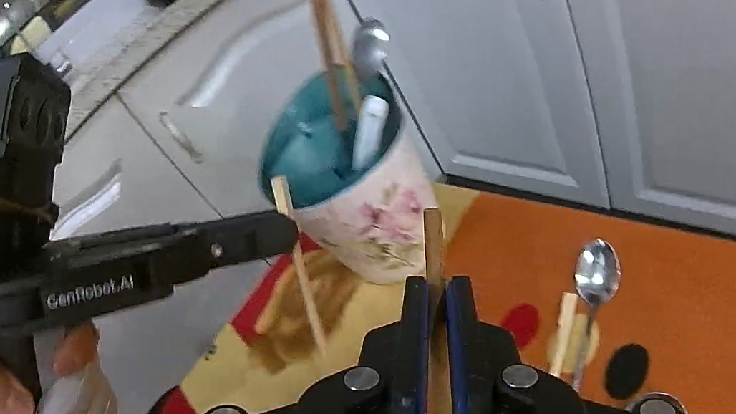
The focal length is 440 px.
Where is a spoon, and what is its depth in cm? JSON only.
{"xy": [369, 43], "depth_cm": 31.8}
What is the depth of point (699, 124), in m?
0.57
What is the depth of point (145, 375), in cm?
62.0
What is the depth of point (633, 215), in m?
0.82
